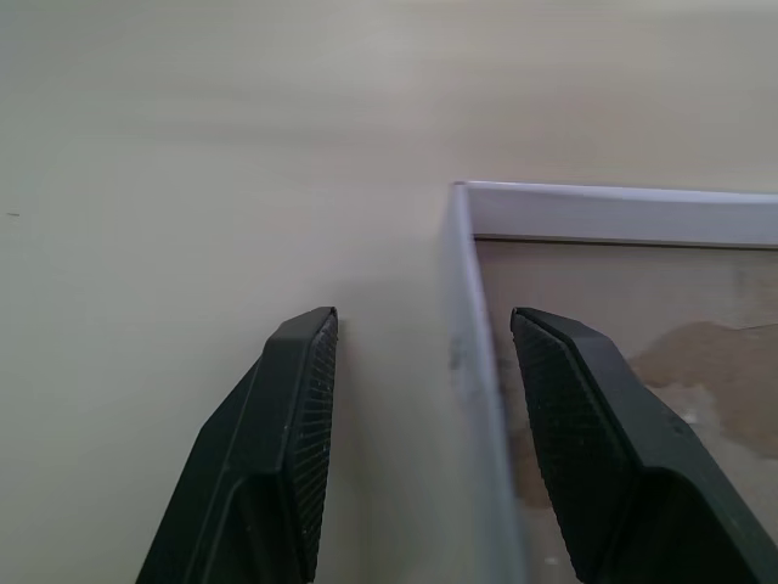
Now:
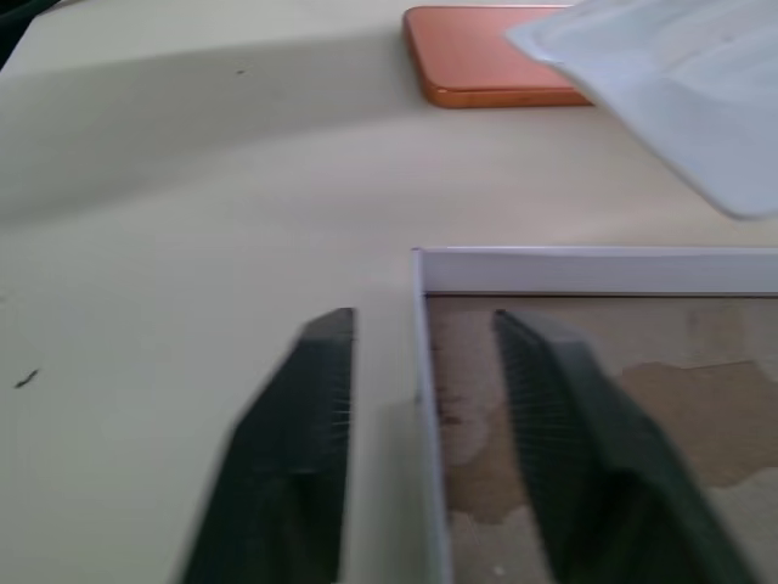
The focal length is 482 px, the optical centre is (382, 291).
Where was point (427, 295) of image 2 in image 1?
moved
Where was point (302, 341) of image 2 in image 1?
on the gripper
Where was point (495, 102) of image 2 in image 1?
out of view
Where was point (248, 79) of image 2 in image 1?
out of view
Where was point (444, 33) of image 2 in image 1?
out of view
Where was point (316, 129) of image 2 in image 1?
out of view
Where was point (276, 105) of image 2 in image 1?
out of view
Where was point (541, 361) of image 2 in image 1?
on the gripper
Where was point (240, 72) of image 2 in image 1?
out of view
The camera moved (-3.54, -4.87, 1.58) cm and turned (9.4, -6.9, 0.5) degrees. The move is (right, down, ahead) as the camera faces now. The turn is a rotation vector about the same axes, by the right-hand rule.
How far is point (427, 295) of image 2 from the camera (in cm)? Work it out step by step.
Same point in image 1: it moved, so can't triangulate
Depth by eye ≈ 13.9 cm
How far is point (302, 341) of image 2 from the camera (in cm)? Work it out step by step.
Same point in image 1: it moves with the camera, so can't triangulate
Depth by eye ≈ 8.0 cm
